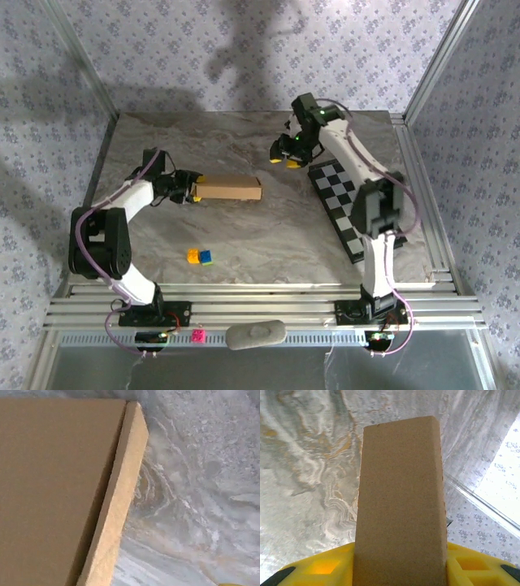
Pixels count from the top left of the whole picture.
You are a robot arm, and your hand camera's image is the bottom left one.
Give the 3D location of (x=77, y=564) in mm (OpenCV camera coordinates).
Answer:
(-28, 40, 181)

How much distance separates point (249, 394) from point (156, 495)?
0.332ft

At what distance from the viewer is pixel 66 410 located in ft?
0.750

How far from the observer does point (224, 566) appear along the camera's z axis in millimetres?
254

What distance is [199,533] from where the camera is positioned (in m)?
0.256

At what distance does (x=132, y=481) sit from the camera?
242 mm

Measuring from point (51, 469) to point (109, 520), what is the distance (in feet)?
0.159

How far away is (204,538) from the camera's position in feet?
0.839

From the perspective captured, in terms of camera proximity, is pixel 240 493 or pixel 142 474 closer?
pixel 240 493

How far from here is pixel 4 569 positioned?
188 millimetres

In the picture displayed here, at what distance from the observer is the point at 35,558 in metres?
0.187

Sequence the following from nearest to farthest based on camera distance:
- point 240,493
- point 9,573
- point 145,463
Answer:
point 9,573 → point 240,493 → point 145,463

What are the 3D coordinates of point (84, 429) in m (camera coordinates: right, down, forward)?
(-0.029, -0.038, 0.216)

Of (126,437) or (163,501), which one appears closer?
(126,437)

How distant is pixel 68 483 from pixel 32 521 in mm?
30

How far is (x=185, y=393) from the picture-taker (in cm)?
22.7
